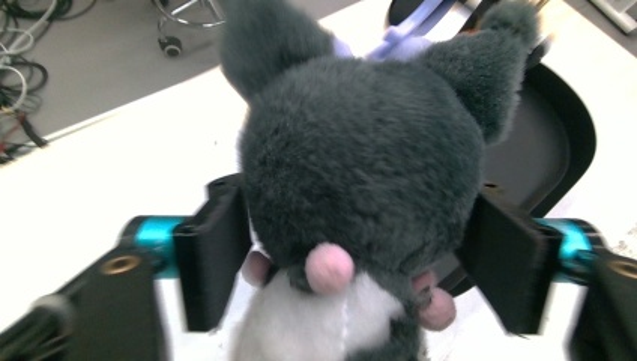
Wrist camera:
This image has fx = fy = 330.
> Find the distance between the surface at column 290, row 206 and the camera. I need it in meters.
The surface at column 290, row 206 sits about 0.078 meters away.
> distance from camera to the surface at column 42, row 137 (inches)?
The surface at column 42, row 137 sits about 35.3 inches away.
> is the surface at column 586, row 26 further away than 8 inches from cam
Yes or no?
yes
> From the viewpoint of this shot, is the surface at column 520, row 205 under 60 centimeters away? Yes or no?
yes
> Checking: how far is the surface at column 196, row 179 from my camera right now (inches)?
The depth is 10.2 inches.
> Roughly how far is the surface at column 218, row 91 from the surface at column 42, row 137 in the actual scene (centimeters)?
~89.1 centimeters
